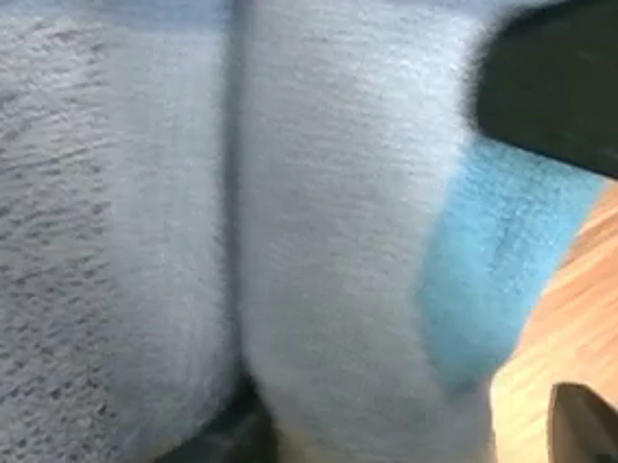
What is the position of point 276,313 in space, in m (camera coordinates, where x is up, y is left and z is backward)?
(-0.012, 0.004, -0.124)

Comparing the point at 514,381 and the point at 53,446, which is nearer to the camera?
the point at 53,446

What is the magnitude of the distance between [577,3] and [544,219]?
0.100 ft

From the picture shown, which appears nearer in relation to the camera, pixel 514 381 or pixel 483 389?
pixel 483 389

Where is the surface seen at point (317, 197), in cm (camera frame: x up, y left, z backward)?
(0.4, -0.1, -11.3)

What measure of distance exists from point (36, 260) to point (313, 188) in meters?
0.036

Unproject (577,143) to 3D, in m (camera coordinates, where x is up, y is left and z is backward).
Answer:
(0.011, -0.033, -0.102)

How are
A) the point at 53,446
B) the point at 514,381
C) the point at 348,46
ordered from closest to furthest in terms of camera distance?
the point at 348,46 < the point at 53,446 < the point at 514,381

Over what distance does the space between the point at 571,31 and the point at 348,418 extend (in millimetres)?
63

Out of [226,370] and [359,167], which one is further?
[226,370]

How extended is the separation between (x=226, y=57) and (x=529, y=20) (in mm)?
39

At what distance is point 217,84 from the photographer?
115 millimetres

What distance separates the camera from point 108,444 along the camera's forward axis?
12.8 cm

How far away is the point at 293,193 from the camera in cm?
11.5

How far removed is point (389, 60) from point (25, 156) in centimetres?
4.6

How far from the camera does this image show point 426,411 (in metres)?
0.123

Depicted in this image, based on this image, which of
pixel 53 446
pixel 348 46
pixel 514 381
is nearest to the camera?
pixel 348 46

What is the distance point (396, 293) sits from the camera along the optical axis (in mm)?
115

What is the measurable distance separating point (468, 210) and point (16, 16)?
5.8 cm

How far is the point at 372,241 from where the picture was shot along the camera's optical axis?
0.113 meters

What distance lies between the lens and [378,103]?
10.6 centimetres

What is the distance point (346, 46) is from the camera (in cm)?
10.4

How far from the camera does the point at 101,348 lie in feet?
0.404
